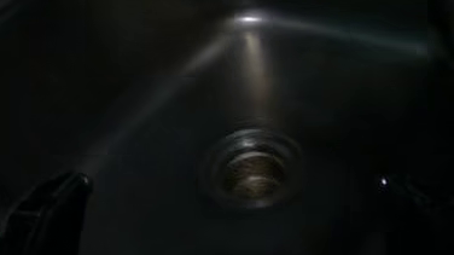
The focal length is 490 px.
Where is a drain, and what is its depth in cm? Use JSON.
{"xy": [250, 171], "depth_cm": 52.1}
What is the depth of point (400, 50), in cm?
58.0
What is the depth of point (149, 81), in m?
0.592
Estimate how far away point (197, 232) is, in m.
0.474
